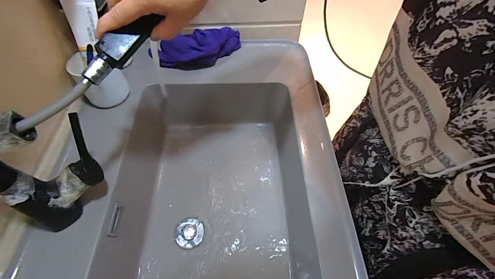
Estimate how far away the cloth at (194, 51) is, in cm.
59.6
